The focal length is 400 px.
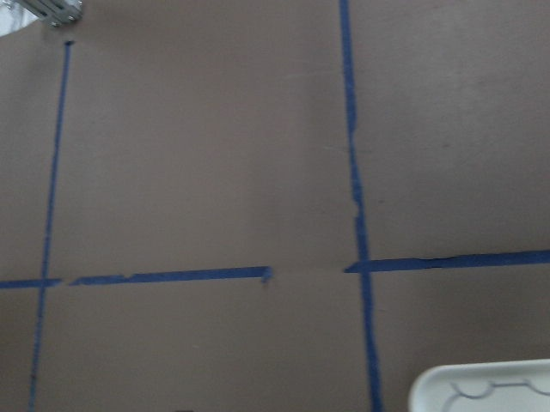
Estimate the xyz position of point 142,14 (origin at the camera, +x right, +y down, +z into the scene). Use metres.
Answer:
(-0.180, -0.257, 0.535)

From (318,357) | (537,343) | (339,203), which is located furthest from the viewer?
(339,203)

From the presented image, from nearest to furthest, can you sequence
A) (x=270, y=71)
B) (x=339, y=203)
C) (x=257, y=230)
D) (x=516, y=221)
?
1. (x=516, y=221)
2. (x=339, y=203)
3. (x=257, y=230)
4. (x=270, y=71)

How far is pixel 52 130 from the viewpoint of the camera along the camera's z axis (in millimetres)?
550

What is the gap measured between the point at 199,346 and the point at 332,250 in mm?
165

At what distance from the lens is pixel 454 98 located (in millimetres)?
358

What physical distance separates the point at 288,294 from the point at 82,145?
1.136ft

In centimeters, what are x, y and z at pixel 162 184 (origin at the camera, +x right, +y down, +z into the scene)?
(-13.1, -2.4, 45.9)

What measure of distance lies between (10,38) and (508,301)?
2.541 ft

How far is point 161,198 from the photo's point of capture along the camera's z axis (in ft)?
1.494

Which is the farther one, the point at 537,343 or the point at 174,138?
the point at 174,138

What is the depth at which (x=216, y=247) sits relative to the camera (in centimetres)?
41.4

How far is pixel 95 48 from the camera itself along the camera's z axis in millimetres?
554

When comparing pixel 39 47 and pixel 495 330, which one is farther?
pixel 39 47

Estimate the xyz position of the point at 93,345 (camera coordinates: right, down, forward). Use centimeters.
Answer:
(-20.5, 15.8, 44.6)

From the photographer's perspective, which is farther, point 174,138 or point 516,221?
point 174,138

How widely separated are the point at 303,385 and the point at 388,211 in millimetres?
172

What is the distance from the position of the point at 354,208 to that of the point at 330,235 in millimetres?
34

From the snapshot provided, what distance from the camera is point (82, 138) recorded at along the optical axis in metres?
0.525

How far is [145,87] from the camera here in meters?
0.503

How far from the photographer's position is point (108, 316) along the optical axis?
1.464 feet

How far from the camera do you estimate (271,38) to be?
0.447 metres

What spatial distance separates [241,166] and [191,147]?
72 mm
